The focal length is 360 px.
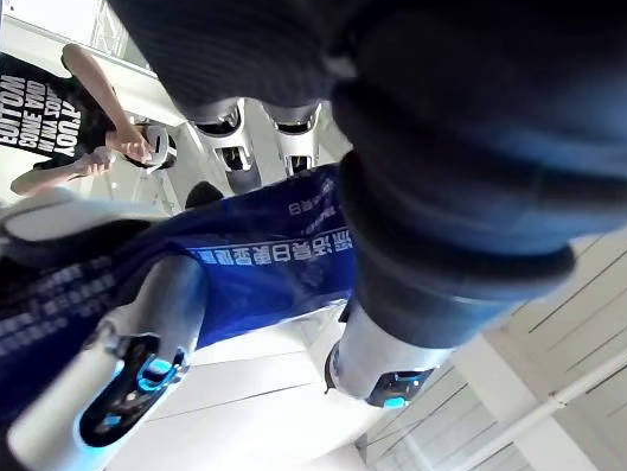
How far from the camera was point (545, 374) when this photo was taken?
6.948 ft

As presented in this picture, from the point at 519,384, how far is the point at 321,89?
7.461ft

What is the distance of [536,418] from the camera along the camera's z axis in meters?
1.764

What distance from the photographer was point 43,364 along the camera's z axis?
159 mm

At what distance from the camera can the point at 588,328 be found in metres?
2.032

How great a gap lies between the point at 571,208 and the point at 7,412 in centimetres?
20.9

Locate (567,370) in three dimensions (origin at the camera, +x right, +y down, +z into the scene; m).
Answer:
(1.618, 0.862, 2.100)

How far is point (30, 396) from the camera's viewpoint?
0.158 m

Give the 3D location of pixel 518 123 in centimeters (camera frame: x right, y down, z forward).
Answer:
(3.5, -1.9, 6.0)

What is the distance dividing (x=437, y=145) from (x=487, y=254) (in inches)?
1.09

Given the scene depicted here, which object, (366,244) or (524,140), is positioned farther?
(366,244)

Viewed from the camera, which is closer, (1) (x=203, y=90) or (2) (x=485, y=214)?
(2) (x=485, y=214)

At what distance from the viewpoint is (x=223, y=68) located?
0.303ft

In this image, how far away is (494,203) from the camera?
6.9cm

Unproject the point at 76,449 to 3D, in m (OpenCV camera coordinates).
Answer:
(-0.081, 0.074, 0.128)

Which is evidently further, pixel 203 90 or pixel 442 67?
pixel 203 90

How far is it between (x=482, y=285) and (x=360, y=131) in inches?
1.77

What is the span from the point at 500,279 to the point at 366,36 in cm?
5.9

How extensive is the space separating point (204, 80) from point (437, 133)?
62mm

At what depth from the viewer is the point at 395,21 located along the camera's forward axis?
6.4 cm

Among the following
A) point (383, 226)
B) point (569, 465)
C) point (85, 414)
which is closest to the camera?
point (383, 226)

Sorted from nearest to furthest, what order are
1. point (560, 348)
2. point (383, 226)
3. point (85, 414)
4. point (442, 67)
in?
point (442, 67), point (383, 226), point (85, 414), point (560, 348)

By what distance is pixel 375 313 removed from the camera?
0.105 meters
